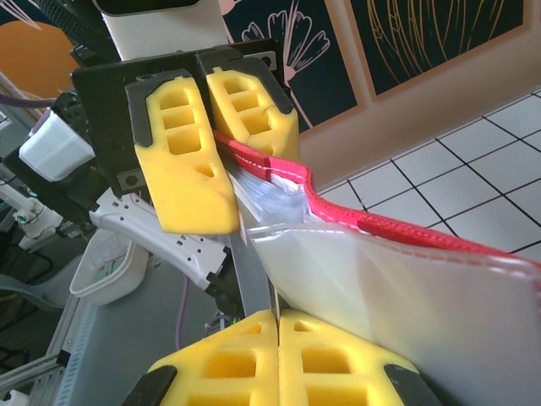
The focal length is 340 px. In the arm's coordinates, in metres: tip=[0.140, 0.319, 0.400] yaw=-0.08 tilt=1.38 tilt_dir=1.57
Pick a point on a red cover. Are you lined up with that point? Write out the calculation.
Red cover: pixel (397, 233)
Going straight down, the gripper lands: below the image
Offset right in the image ≈ 0.036 m
Offset up in the image ≈ -0.009 m, after correcting for the viewing angle (in raw pixels, the point is above the landing spot)
Image right, in the arm's axes = (cos(yaw), sin(yaw)) = (cos(-0.08), sin(-0.08)) = (0.997, -0.080)
Image up, in the arm's axes = (-sin(yaw), cos(yaw)) = (0.080, 0.997)
Move = offset right · image right + offset up · image up = 0.036 · (0.997, -0.080) + (-0.009) · (0.080, 0.997) = (0.035, -0.012) m
New position = tip + move = (0.140, 0.319) + (0.035, -0.012) = (0.175, 0.307) m
Distance to move = √(0.035² + (-0.012)²) = 0.037 m
Lined up (within 0.02 m)? 0.037 ≥ 0.02, so no
